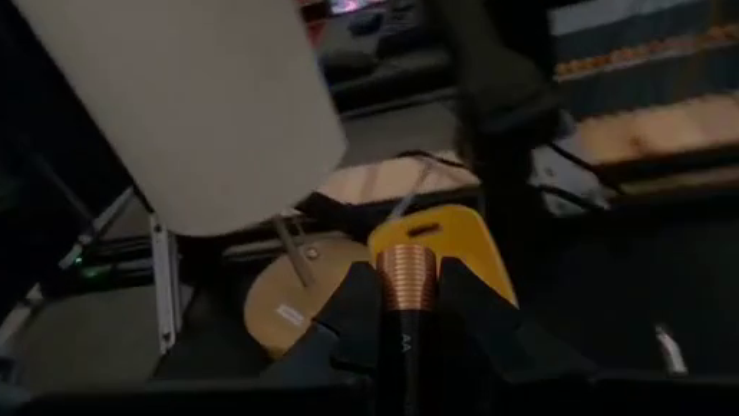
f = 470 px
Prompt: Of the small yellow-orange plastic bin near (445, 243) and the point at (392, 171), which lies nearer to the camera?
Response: The closer one is the small yellow-orange plastic bin near (445, 243).

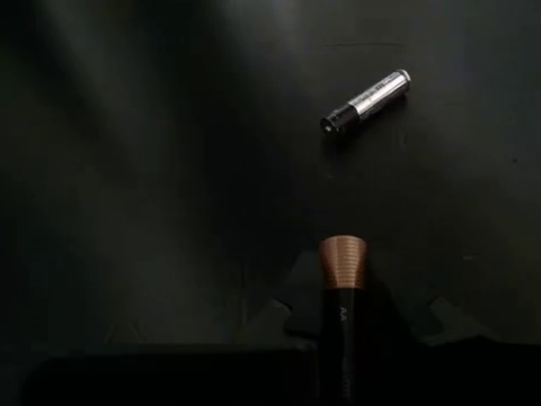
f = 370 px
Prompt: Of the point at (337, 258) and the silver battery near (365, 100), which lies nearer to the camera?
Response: The closer one is the point at (337, 258).

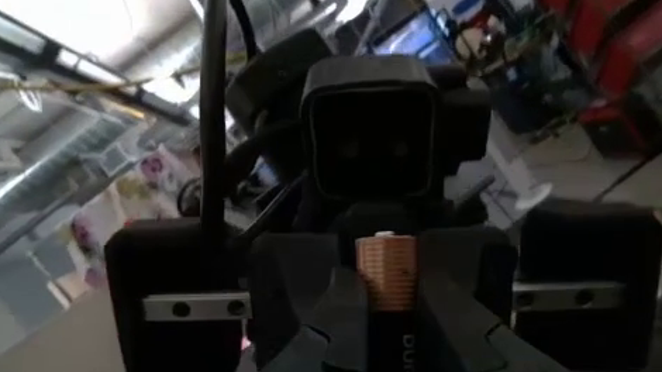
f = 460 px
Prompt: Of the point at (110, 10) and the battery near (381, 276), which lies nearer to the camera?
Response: The closer one is the battery near (381, 276).

